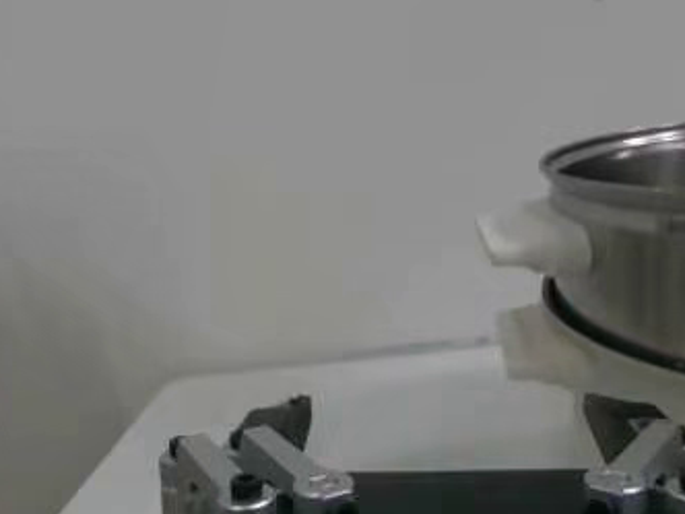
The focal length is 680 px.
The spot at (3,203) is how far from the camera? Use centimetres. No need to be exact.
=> 71
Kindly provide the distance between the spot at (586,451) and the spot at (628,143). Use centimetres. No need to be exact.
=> 22
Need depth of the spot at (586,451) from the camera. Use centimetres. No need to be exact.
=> 48
